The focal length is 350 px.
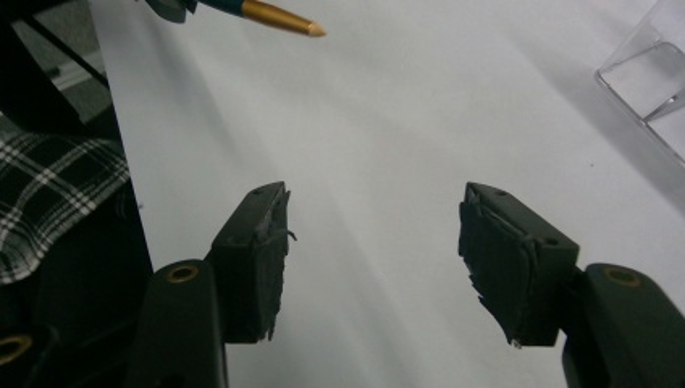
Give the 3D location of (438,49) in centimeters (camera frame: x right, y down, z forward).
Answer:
(6.7, -10.0, 24.2)

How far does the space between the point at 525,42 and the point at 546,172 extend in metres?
0.097

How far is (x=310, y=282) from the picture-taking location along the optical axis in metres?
0.193

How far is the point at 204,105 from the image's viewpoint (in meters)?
0.241

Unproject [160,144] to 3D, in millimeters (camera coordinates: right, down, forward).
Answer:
(-120, -32, 232)

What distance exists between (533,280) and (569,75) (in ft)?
0.701

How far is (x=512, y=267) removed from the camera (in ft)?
0.245

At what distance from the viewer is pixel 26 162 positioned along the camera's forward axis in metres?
0.240

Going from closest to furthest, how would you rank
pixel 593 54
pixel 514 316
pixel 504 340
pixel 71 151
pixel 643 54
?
pixel 514 316
pixel 504 340
pixel 643 54
pixel 593 54
pixel 71 151

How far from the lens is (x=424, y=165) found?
212 millimetres

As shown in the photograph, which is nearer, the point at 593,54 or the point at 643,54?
the point at 643,54

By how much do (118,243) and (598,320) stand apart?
279 millimetres

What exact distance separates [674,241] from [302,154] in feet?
0.686

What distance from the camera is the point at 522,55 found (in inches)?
9.24

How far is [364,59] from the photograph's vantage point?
24.5 centimetres

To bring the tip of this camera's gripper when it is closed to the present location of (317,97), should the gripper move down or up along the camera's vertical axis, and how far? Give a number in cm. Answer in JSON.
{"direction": "up", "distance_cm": 7.1}

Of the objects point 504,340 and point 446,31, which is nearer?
point 504,340

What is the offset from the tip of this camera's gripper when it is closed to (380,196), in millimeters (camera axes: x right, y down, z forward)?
(14, -5, 95)

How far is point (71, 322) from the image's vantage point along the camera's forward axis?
217 millimetres

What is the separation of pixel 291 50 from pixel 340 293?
0.567ft

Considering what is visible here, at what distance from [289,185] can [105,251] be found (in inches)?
5.61

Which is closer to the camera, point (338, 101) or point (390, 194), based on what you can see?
point (390, 194)

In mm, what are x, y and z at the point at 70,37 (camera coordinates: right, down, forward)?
(-1104, -632, 1416)

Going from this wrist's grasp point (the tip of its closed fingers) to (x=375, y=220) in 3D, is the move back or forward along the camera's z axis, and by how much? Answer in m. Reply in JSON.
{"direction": "forward", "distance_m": 0.090}

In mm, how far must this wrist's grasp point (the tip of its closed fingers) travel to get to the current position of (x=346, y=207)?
94

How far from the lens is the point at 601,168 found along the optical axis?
201 millimetres

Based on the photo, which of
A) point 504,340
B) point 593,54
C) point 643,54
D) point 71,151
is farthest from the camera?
point 71,151
